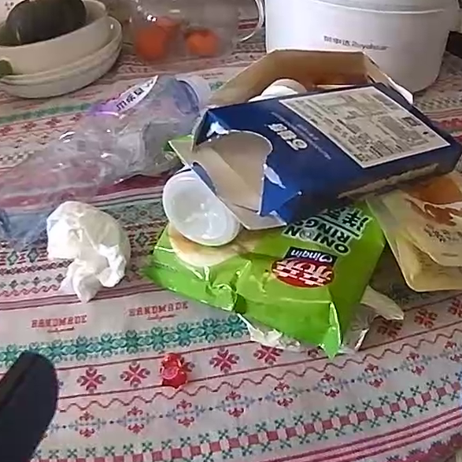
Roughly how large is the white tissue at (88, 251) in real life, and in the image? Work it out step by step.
Real size: about 6.2 cm
Edges: (72, 202), (101, 287)
Size in the image = sqrt((101 - 72)^2 + (287 - 202)^2) = 90 px
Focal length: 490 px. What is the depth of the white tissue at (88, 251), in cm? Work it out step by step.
Distance = focal length * real size / size in the image = 490 * 6.2 / 90 = 33.8 cm
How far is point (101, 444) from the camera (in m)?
0.249
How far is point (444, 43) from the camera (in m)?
0.490
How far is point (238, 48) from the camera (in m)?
0.597
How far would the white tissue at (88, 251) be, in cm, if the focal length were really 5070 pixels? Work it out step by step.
Distance = focal length * real size / size in the image = 5070 * 6.2 / 90 = 349.3 cm
